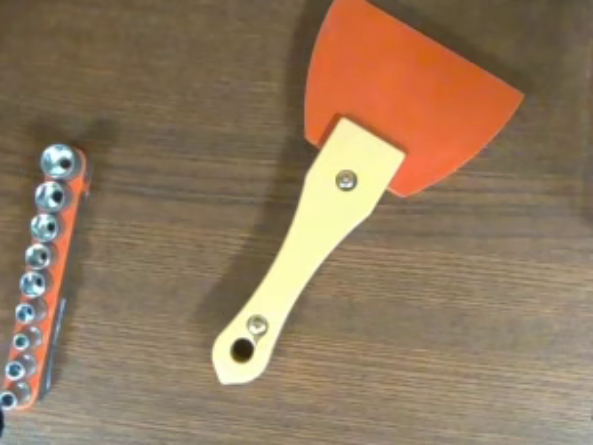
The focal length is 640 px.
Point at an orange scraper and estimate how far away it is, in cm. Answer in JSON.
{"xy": [406, 108], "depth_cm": 29.0}
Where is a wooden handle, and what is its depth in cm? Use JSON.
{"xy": [354, 166], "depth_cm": 28.5}
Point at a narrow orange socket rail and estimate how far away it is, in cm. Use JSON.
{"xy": [63, 162], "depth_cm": 28.9}
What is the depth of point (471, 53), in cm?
30.6
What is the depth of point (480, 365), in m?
0.288
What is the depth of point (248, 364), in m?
0.278
